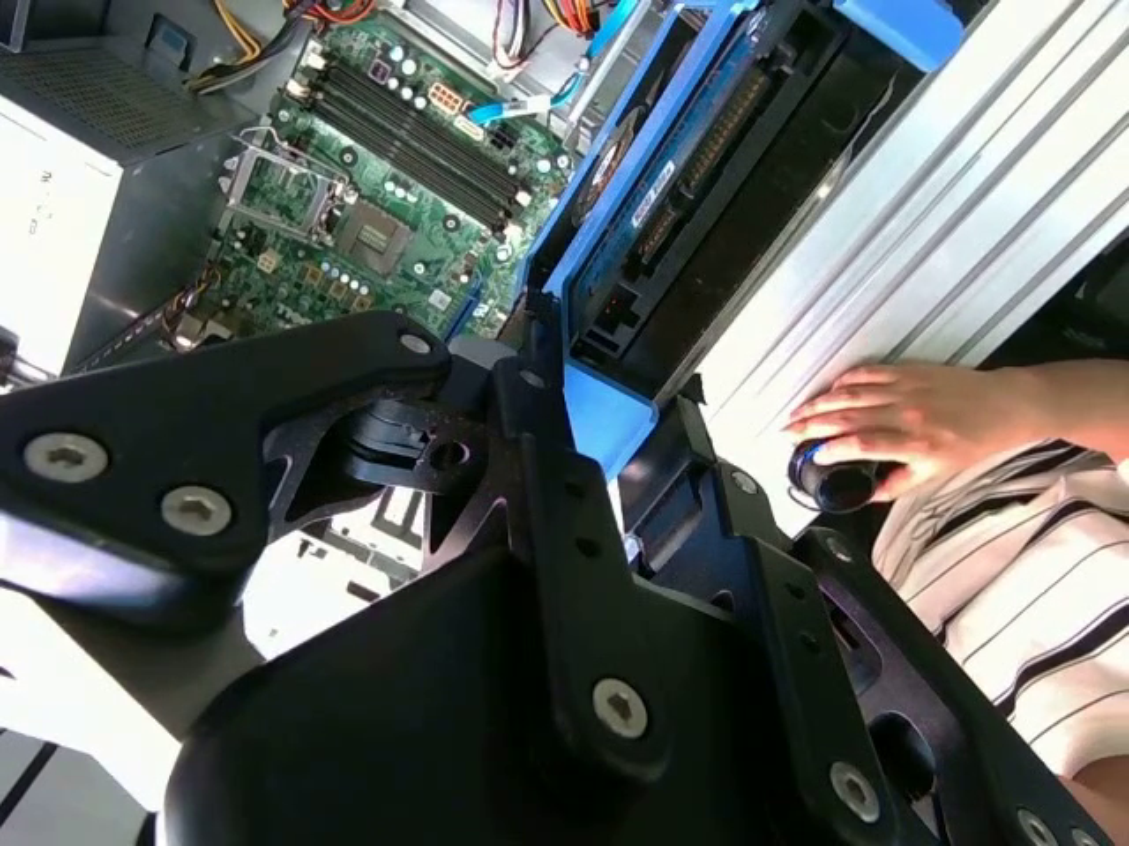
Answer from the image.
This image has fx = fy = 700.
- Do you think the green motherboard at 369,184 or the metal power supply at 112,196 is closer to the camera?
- The metal power supply.
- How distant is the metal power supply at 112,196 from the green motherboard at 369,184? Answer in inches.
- ~6.4 in.
